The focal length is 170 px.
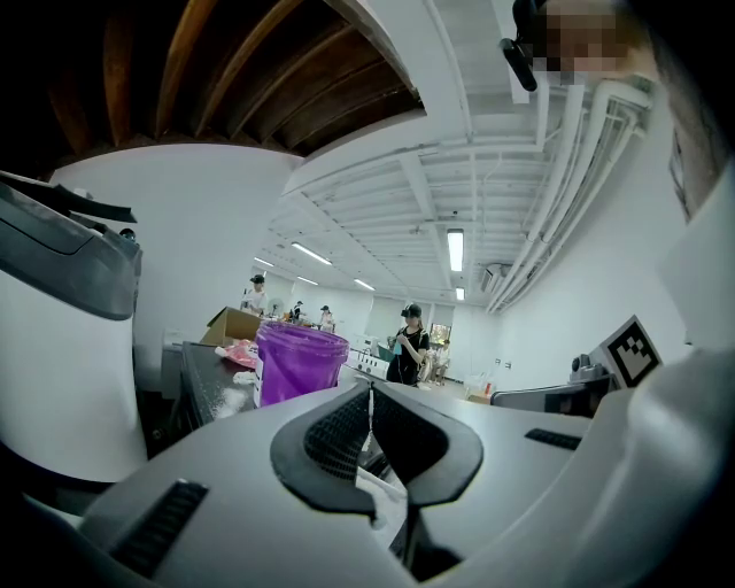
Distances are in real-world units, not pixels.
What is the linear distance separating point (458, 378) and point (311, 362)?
195.94 inches

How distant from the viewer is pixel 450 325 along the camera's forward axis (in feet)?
14.543

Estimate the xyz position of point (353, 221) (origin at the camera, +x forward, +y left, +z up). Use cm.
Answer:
(274.6, 21.9, 126.2)

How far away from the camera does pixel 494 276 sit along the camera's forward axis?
269.1 cm

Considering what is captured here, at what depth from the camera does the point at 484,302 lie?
409.2 cm

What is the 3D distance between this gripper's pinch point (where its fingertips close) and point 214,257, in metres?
1.554

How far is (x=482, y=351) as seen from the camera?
3.872 metres

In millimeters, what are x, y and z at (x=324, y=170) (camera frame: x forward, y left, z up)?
(1485, 418, 1264)

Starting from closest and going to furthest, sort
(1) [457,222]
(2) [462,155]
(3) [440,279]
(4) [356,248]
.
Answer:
(2) [462,155] < (1) [457,222] < (4) [356,248] < (3) [440,279]

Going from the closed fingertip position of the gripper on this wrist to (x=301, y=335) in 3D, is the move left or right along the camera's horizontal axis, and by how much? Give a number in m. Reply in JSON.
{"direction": "left", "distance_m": 0.153}

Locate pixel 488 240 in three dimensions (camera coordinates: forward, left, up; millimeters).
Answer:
(2162, -1786, 820)

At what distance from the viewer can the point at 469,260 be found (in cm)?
271.6

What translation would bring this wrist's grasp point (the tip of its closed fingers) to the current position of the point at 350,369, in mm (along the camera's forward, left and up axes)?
(586, 73, -253)

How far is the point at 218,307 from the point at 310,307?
3504mm

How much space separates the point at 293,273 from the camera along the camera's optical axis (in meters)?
4.299

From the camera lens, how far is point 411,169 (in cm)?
130.5

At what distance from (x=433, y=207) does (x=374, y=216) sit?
91.5cm

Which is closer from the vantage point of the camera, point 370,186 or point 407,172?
point 407,172

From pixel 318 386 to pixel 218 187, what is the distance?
158.1 cm

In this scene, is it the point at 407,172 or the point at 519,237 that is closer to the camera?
the point at 407,172

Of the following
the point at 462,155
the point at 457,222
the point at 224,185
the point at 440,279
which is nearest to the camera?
the point at 224,185

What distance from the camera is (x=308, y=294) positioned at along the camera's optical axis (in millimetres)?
4690

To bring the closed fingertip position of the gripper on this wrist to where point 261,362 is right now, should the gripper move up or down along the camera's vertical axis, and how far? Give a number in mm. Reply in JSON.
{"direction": "down", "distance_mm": 49}

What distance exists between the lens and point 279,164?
4.324 feet

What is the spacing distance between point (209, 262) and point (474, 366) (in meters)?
5.323

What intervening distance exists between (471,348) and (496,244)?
296.4cm

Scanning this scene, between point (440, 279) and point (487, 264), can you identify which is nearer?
point (487, 264)
